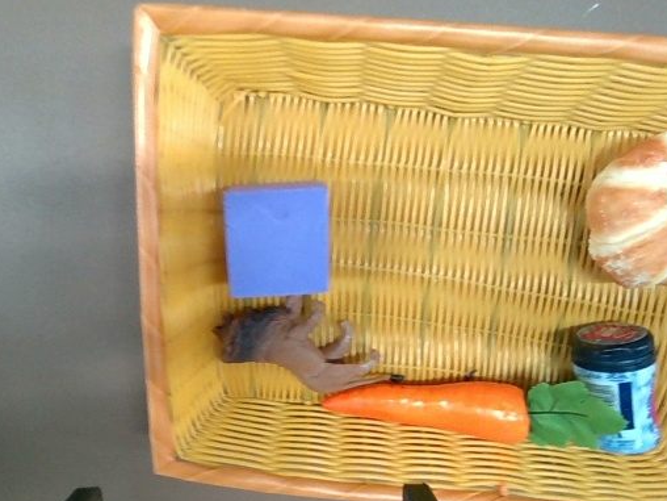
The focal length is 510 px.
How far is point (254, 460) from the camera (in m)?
0.347
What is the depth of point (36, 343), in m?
0.389
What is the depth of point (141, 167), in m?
0.282
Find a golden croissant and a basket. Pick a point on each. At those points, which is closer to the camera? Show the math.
Golden croissant: pixel (646, 225), depth ≈ 29.6 cm
Basket: pixel (457, 140), depth ≈ 33.1 cm
Comparison: 29.6 < 33.1
Closer: golden croissant
